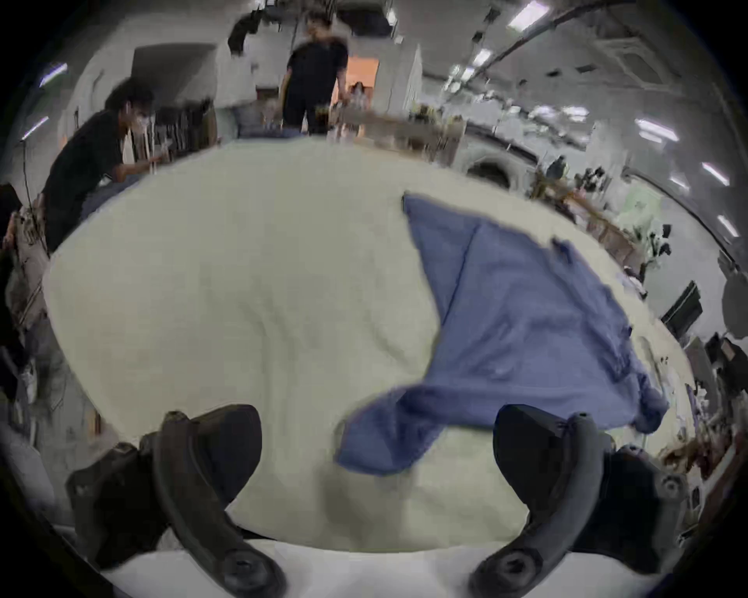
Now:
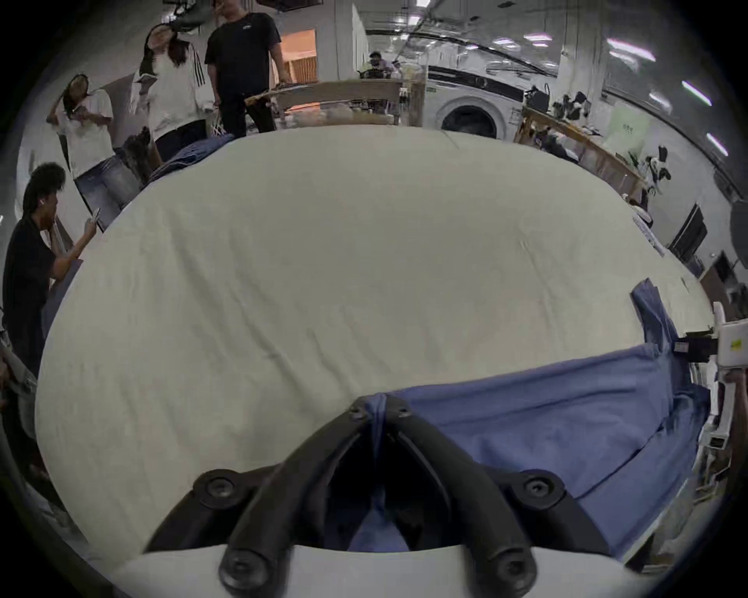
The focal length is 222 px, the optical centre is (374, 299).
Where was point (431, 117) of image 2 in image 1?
[460, 164]
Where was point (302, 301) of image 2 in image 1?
[382, 209]
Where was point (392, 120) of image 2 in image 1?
[428, 159]
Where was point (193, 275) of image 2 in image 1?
[313, 185]
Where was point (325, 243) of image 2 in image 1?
[392, 196]
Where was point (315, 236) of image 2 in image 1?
[387, 193]
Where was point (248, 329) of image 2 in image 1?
[355, 208]
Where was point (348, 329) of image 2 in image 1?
[404, 222]
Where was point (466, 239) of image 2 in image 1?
[462, 217]
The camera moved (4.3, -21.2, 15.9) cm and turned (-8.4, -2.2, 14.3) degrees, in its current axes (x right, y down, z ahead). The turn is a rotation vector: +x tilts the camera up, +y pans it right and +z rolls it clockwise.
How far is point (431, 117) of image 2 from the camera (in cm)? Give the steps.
In image 1: (460, 164)
Lens distortion: too large to triangulate
Estimated depth ≈ 92.5 cm
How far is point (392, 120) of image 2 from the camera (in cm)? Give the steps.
In image 1: (428, 159)
Lens distortion: too large to triangulate
Estimated depth ≈ 118.5 cm
